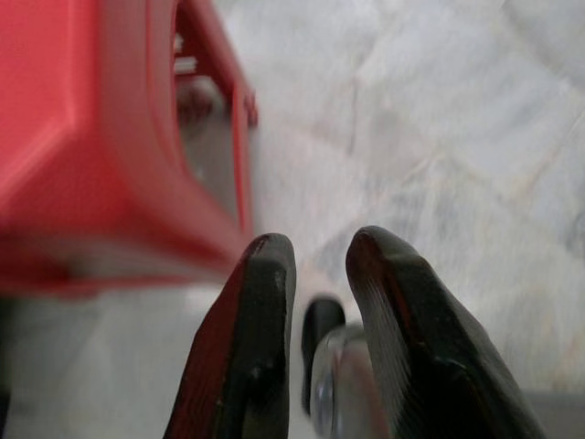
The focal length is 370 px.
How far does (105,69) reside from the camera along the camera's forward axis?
0.610 feet

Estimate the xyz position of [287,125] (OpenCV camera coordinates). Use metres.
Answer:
(-0.015, -0.172, 0.679)

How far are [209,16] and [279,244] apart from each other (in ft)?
1.236

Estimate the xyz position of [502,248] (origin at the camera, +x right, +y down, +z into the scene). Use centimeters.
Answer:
(35.9, 4.9, 64.5)

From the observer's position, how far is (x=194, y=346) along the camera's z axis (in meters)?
0.063

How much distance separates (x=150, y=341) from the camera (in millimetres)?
617

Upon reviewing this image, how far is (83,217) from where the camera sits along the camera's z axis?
182mm

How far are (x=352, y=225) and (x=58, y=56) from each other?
526 mm

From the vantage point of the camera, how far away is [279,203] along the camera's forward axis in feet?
2.139

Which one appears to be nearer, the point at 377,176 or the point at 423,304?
the point at 423,304

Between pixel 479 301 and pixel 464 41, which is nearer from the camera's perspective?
pixel 479 301

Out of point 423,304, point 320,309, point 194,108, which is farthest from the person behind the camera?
point 194,108

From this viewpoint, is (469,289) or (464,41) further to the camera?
(464,41)

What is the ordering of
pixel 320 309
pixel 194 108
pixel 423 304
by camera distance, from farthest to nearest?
pixel 194 108
pixel 320 309
pixel 423 304

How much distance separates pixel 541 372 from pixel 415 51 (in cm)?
61.1

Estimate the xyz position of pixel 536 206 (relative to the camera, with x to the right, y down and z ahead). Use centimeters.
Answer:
(43.0, -2.5, 66.1)

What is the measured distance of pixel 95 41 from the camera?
0.598 ft

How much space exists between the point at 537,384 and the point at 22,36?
0.770 metres

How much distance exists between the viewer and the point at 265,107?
685 mm

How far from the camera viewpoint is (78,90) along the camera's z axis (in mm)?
170

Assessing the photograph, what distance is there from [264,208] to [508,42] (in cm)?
58.2

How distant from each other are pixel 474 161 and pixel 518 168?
0.268ft

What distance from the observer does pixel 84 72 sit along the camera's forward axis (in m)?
0.174
